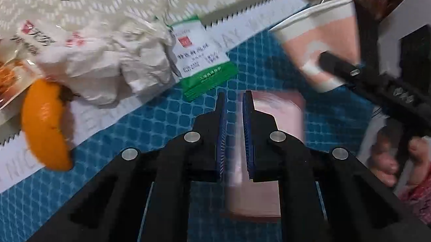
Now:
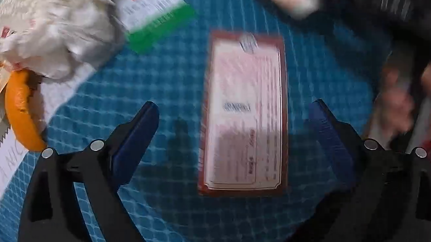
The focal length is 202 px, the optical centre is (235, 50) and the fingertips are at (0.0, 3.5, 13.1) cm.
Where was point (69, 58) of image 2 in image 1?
[118, 88]
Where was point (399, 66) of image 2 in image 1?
[390, 137]
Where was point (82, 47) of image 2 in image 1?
[144, 84]
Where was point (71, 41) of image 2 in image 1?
[134, 76]
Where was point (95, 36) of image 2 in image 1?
[158, 77]
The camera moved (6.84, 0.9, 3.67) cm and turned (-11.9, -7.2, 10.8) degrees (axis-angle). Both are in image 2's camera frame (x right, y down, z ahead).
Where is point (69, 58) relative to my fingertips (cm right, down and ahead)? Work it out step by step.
Match in image 1: (118, 88)
Lens distortion: too large to triangulate
Depth ≈ 14.4 cm
Right of the camera ≈ -15.9 cm
Down from the camera ≈ 0.8 cm
Offset = (right, down, depth) - fingertips = (-15.9, 0.8, 14.4) - (0.0, 3.5, 13.1) = (-15.9, -2.7, 1.3) cm
If I closed now, would that point be between the fingertips? no
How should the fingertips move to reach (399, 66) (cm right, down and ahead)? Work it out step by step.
Match in image 1: (390, 137)
Lens distortion: too large to triangulate
Depth ≈ 13.2 cm
Right of the camera ≈ 14.3 cm
Down from the camera ≈ 1.4 cm
Offset = (right, down, depth) - fingertips = (14.3, 1.4, 13.2) - (0.0, 3.5, 13.1) = (14.3, -2.1, 0.1) cm
If I closed now, would that point be between the fingertips? no
